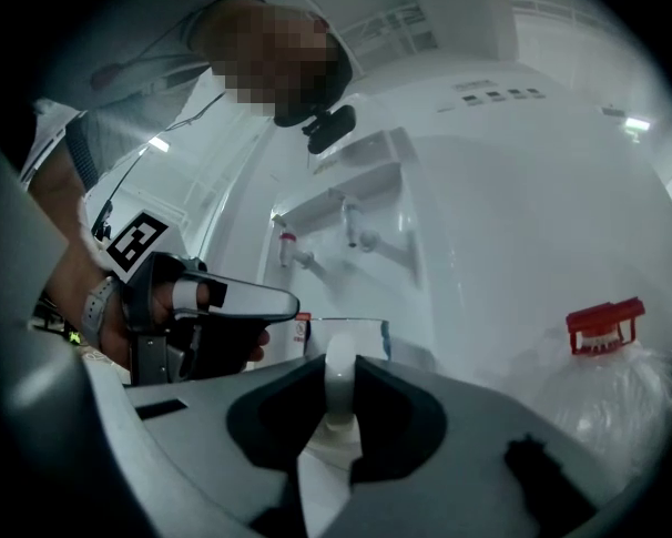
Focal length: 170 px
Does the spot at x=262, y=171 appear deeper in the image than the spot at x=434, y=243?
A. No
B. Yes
B
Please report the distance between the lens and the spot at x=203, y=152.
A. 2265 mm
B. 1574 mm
A
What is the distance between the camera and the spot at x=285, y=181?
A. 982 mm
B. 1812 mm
A
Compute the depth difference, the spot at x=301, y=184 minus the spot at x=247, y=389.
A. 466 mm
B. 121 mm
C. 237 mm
C
